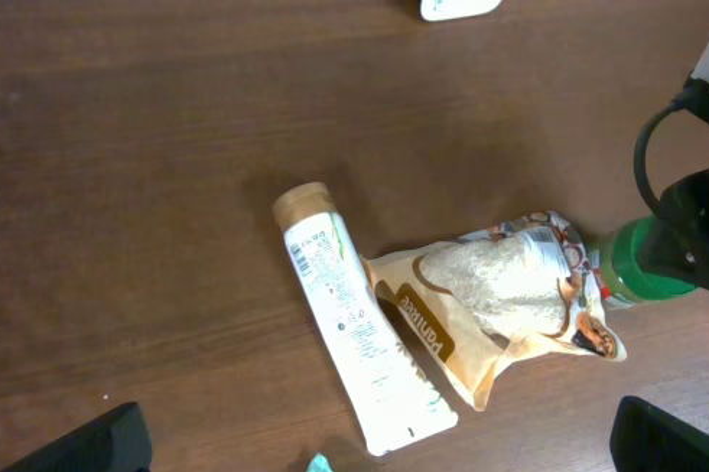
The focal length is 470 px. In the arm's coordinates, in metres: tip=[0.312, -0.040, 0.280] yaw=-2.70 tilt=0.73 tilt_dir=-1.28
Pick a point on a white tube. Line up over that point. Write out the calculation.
White tube: pixel (403, 410)
Going straight down, the gripper lands at: (333, 395)
Offset right in the picture: about 0.049 m
Offset up in the picture: about -0.010 m
Picture right, in the arm's axes = (cos(yaw), sin(yaw)) = (cos(-2.70), sin(-2.70)) = (-0.904, -0.427)
Picture up, in the arm's axes = (-sin(yaw), cos(yaw)) = (0.427, -0.904)
Move = offset right * picture right + offset up * picture up = 0.049 * (-0.904, -0.427) + (-0.010) * (0.427, -0.904) = (-0.049, -0.012) m
Target = tip + move = (0.312, -0.040) + (-0.049, -0.012) = (0.263, -0.052) m
Length of the move = sqrt((-0.049)^2 + (-0.012)^2) = 0.050 m
Lined up to begin with (within 0.02 m)? 0.050 >= 0.02, so no
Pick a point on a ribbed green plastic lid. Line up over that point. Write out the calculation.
Ribbed green plastic lid: pixel (650, 286)
Going straight down, the gripper lands at: (333, 395)
Offset right in the picture: about 0.230 m
Offset up in the picture: about 0.080 m
Picture right, in the arm's axes = (cos(yaw), sin(yaw)) = (cos(-2.70), sin(-2.70)) = (-0.904, -0.427)
Picture up, in the arm's axes = (-sin(yaw), cos(yaw)) = (0.427, -0.904)
Move = offset right * picture right + offset up * picture up = 0.230 * (-0.904, -0.427) + 0.080 * (0.427, -0.904) = (-0.174, -0.171) m
Target = tip + move = (0.312, -0.040) + (-0.174, -0.171) = (0.138, -0.211) m
Length of the move = sqrt((-0.174)^2 + (-0.171)^2) = 0.244 m
Lined up to begin with (within 0.02 m)? 0.244 >= 0.02, so no
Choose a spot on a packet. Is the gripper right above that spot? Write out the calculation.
Packet: pixel (493, 290)
Going straight down, the gripper lands at: (333, 395)
Offset right in the picture: about 0.126 m
Offset up in the picture: about 0.084 m
Picture right, in the arm's axes = (cos(yaw), sin(yaw)) = (cos(-2.70), sin(-2.70)) = (-0.904, -0.427)
Picture up, in the arm's axes = (-sin(yaw), cos(yaw)) = (0.427, -0.904)
Move = offset right * picture right + offset up * picture up = 0.126 * (-0.904, -0.427) + 0.084 * (0.427, -0.904) = (-0.078, -0.130) m
Target = tip + move = (0.312, -0.040) + (-0.078, -0.130) = (0.234, -0.170) m
Length of the move = sqrt((-0.078)^2 + (-0.130)^2) = 0.152 m
Lined up (within 0.02 m)? 0.152 >= 0.02, so no
